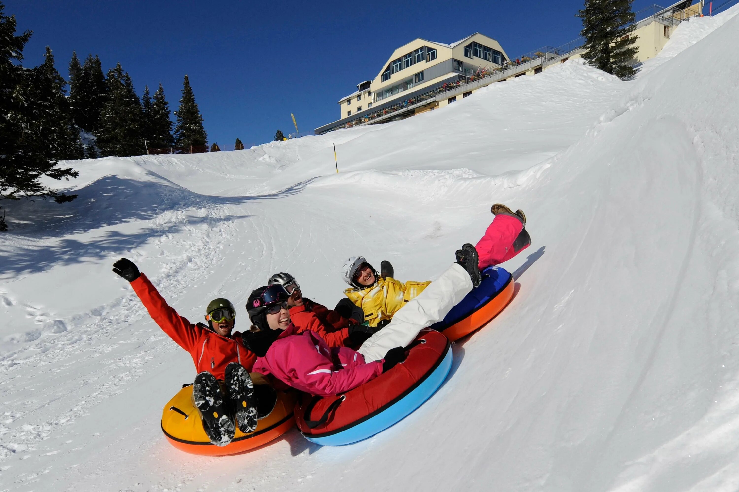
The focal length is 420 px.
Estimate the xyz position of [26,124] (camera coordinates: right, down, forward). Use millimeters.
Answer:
(-7935, -2826, 9711)

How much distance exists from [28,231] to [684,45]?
127 feet

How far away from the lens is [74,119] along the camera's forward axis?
42094 mm

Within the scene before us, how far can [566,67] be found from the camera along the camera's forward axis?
2455cm

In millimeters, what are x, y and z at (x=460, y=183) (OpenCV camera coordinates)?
(2318, -1593, 10742)

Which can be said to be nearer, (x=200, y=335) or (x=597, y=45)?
(x=200, y=335)

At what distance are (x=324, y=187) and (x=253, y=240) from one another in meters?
5.81

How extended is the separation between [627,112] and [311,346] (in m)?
6.40

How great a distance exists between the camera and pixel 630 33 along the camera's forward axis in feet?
101

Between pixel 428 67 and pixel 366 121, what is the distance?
927cm

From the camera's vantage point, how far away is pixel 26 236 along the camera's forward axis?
9711 mm

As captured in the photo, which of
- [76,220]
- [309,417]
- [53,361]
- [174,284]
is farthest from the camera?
[76,220]

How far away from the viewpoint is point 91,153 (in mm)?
37594

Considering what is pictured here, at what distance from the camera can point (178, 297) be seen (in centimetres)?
786

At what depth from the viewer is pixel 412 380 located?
304cm

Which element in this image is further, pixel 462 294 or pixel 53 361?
pixel 53 361

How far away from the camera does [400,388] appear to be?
9.89ft

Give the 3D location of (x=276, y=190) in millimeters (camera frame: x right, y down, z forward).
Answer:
(-4480, -2684, 20266)

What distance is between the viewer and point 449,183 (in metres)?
11.1

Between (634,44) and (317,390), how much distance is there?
38818 millimetres

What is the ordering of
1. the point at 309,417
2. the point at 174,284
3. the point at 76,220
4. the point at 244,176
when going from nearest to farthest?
the point at 309,417, the point at 174,284, the point at 76,220, the point at 244,176

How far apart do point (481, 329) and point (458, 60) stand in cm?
4620
